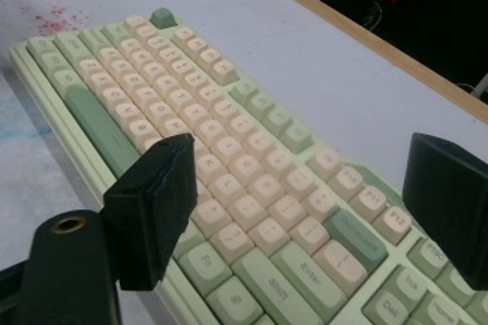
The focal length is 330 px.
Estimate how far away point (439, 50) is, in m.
1.591
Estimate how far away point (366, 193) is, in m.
0.203
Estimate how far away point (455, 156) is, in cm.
8.0
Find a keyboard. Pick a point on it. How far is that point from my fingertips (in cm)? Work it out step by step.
Where the fingertips would meet: at (300, 164), depth ≈ 11.2 cm
Keyboard: at (304, 249), depth ≈ 17.9 cm
Ahead = object depth - fingertip depth = 17.9 - 11.2 = 6.7 cm
Right of the fingertips ≈ 0.8 cm
Down from the fingertips ≈ 5.1 cm
Straight-line distance = sqrt(ahead^2 + right^2 + down^2) = sqrt(6.7^2 + 0.8^2 + 5.1^2) = 8.5 cm
